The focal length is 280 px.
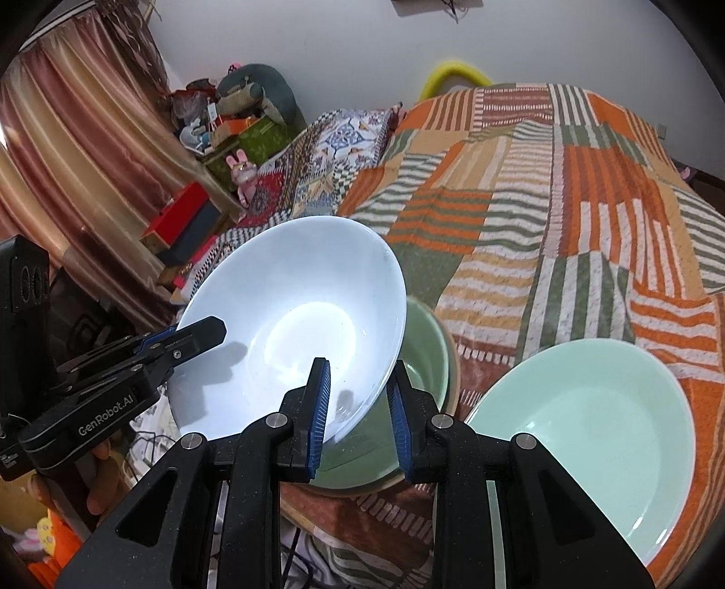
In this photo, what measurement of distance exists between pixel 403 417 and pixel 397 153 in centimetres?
58.7

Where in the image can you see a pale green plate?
[602,430]

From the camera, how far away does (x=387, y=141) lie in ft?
2.10

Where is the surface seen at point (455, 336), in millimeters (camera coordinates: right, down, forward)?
(82, 29, 219)

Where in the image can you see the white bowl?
(294, 326)

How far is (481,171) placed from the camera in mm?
348

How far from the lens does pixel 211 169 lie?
4.449ft

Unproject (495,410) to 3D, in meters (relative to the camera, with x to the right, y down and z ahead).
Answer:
(0.087, 0.068, 0.149)

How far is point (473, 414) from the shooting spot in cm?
15.1

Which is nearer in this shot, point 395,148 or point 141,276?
point 395,148

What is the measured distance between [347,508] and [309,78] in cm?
173.4

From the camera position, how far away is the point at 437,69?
0.97 meters

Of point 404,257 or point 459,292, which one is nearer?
point 459,292

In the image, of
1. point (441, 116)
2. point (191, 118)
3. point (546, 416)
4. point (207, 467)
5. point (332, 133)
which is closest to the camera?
point (207, 467)

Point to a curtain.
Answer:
(67, 181)

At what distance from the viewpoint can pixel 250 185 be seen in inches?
34.56

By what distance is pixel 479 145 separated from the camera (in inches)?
15.82

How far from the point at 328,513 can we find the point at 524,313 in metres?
0.21

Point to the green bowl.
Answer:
[421, 362]

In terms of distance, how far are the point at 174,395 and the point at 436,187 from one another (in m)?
0.39

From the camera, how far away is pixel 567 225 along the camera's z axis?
0.23 m
